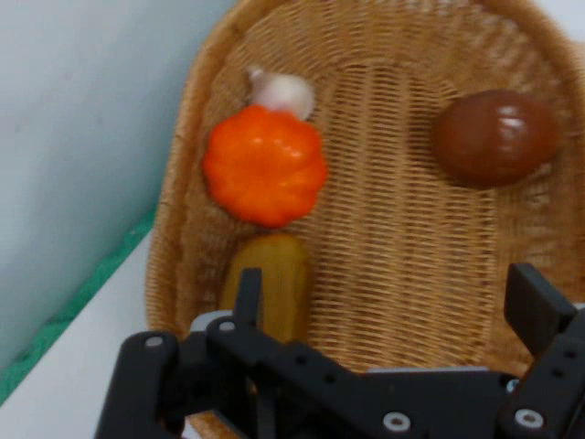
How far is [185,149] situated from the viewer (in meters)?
0.362

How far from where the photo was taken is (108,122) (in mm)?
564

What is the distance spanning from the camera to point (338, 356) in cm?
37.0

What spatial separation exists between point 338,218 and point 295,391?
11.75 inches

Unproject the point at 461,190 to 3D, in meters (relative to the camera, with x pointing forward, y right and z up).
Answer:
(0.401, 0.121, 0.020)

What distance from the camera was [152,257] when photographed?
1.090 feet

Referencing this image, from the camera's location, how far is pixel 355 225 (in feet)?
1.311

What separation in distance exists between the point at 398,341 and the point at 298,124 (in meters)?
0.159

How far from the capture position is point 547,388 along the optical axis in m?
0.101

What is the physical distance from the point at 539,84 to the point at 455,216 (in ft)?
0.352

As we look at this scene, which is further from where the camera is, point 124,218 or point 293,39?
point 124,218

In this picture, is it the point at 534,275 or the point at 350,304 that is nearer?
the point at 534,275

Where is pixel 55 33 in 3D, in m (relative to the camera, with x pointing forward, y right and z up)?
(0.454, -0.193, 0.151)

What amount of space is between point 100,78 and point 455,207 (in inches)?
13.58

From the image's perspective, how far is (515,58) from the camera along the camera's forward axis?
404 mm

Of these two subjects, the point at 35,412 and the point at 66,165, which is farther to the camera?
the point at 66,165

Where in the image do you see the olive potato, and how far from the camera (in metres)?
(273, 283), 0.339 metres

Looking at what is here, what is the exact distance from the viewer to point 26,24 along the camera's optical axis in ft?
1.404
